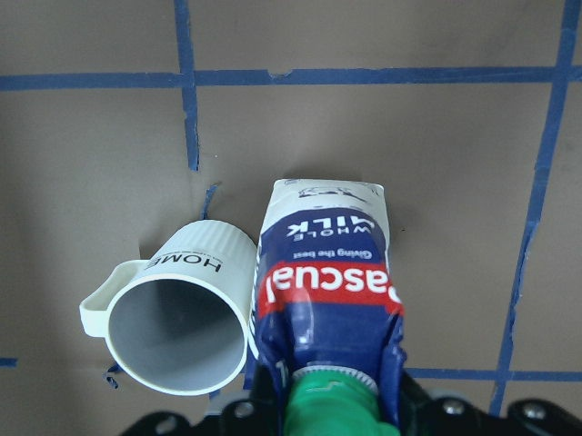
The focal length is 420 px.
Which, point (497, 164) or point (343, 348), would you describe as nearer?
point (343, 348)

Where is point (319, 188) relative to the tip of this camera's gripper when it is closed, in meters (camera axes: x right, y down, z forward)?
(0.003, -0.074, 0.077)

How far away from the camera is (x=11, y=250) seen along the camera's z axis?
338 mm

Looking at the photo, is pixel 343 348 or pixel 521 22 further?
pixel 521 22

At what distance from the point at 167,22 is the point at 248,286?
17.9cm

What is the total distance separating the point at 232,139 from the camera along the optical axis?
298 millimetres

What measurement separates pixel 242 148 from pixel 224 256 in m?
0.081

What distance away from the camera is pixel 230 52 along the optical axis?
27.8 centimetres

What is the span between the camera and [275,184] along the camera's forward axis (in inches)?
11.26

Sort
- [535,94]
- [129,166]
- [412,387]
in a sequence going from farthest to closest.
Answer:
[129,166] → [535,94] → [412,387]

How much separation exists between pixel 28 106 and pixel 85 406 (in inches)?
10.63

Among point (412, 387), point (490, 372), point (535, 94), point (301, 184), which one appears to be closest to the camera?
point (412, 387)

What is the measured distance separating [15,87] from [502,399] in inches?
17.83

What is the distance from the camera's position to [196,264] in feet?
0.804

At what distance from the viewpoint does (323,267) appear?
159 millimetres

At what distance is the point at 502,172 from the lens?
0.969 feet

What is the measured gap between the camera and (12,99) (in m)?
0.297

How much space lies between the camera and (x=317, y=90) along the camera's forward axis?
284mm

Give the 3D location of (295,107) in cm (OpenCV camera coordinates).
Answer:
(0.1, -7.5, 28.8)

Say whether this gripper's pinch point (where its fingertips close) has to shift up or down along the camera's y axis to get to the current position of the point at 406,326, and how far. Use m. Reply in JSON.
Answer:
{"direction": "down", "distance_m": 0.030}

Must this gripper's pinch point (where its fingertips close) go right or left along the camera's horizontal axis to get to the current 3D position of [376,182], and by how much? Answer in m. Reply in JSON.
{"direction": "right", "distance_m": 0.048}

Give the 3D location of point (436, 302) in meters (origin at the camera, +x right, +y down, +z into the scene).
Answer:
(0.113, 0.066, 0.333)

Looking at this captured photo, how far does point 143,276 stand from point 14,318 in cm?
20.9

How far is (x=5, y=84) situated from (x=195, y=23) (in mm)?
143

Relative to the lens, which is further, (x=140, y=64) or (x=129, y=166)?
(x=129, y=166)

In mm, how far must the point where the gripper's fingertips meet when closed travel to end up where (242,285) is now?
104

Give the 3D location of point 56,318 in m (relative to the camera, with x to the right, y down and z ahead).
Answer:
(-0.200, 0.085, 0.358)
